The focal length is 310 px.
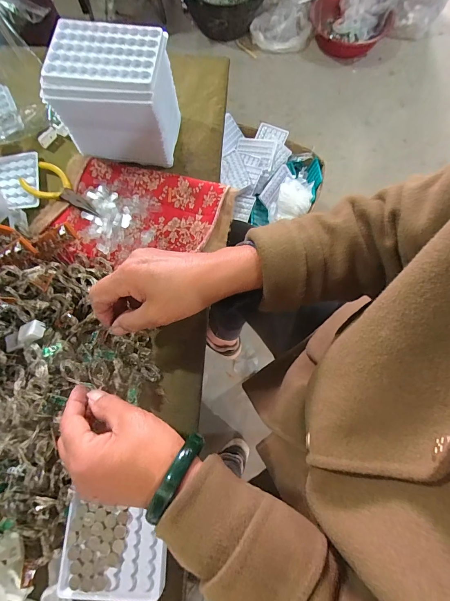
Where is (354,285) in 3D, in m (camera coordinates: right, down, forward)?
(0.130, -0.015, 0.312)

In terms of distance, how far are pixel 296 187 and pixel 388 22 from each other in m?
1.091

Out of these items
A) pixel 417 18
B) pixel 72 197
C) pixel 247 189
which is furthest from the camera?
pixel 417 18

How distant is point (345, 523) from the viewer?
214 millimetres

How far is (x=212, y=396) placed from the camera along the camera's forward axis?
1.010 m

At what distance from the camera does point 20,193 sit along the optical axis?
415 mm

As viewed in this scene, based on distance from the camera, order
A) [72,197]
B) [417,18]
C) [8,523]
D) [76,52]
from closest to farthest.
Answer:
[8,523] → [76,52] → [72,197] → [417,18]

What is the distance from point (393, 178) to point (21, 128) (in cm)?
118.6

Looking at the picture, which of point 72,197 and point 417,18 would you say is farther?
point 417,18

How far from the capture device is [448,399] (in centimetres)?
18.8

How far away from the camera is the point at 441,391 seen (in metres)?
0.191

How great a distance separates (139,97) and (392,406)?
0.380m

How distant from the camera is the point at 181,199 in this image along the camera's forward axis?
16.00 inches

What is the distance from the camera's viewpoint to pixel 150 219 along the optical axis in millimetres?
402

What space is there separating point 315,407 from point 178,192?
1.009 ft

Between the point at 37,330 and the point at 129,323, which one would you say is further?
the point at 37,330

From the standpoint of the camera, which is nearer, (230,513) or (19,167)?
(230,513)

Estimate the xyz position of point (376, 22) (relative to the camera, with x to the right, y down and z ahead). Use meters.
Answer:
(0.653, -1.199, 1.335)

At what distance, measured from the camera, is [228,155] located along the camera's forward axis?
0.911m

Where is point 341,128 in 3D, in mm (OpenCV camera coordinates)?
(485, -719, 1293)

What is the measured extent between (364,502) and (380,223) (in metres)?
0.232

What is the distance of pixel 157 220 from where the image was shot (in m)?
0.401

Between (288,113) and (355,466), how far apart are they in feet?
4.670
